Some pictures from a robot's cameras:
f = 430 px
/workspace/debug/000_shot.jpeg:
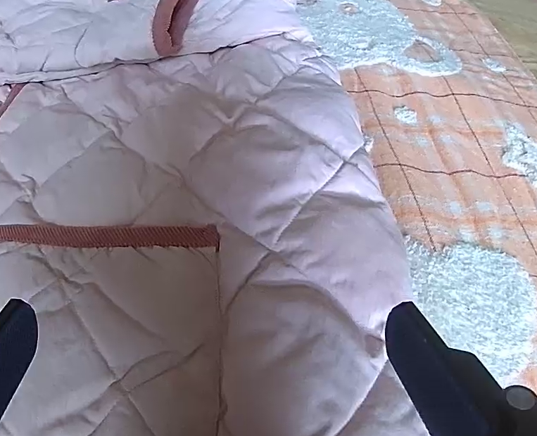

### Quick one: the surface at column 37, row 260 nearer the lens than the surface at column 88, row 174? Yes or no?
Yes

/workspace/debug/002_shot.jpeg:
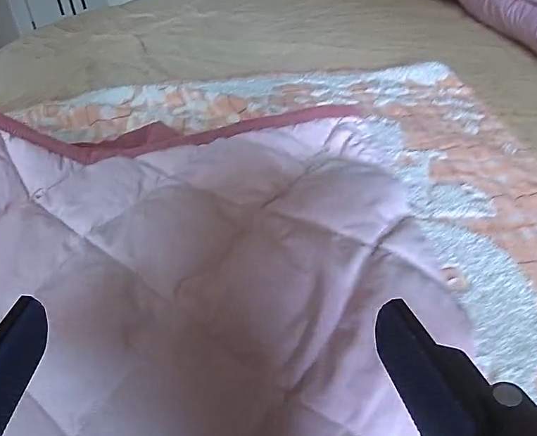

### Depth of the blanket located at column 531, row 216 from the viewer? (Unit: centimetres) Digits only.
33.1

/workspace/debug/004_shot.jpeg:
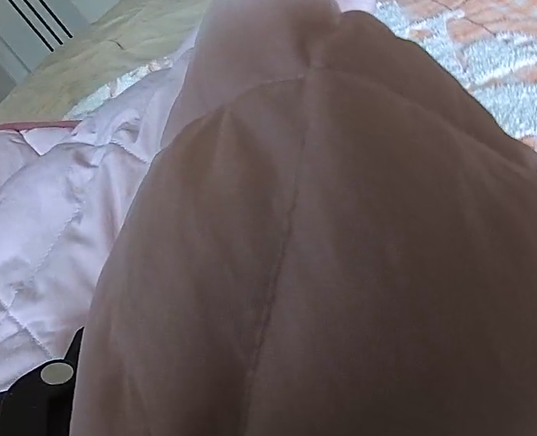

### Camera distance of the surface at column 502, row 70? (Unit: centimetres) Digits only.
23.0

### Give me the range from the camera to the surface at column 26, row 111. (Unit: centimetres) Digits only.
87.5

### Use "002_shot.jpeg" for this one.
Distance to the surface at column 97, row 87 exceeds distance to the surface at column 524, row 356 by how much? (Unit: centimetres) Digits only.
47.5

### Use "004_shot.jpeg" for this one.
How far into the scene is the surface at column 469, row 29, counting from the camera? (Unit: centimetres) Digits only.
27.0

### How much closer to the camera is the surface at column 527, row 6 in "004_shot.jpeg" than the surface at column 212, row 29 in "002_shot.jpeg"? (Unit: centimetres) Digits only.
64.5

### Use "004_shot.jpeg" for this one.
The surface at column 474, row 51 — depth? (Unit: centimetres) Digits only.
25.4

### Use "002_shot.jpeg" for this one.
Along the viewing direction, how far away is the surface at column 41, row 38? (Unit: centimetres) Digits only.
118.5

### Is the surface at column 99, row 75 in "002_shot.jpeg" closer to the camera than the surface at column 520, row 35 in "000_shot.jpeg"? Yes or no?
No

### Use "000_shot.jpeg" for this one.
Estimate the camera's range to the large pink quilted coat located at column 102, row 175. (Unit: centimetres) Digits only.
24.1

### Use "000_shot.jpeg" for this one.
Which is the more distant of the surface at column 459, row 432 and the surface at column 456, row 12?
surface at column 456, row 12

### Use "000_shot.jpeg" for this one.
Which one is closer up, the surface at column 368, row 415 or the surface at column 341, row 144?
surface at column 368, row 415

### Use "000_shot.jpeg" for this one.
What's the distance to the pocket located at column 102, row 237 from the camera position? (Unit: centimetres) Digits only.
21.1

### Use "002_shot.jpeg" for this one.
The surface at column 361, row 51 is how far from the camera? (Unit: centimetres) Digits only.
67.9

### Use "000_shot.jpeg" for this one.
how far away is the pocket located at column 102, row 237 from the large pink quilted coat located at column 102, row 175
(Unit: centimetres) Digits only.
4.8

